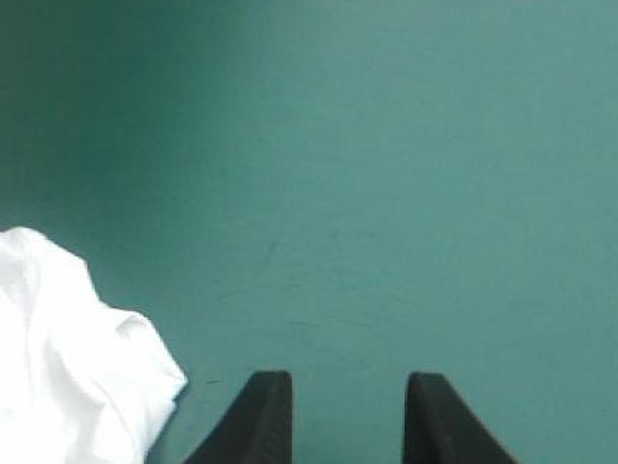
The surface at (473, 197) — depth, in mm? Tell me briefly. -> Around 433 millimeters.
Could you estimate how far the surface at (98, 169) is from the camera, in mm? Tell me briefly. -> 434 millimeters.
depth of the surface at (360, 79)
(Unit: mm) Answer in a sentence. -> Its depth is about 456 millimeters.
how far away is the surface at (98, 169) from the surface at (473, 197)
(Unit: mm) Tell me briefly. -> Roughly 221 millimeters.
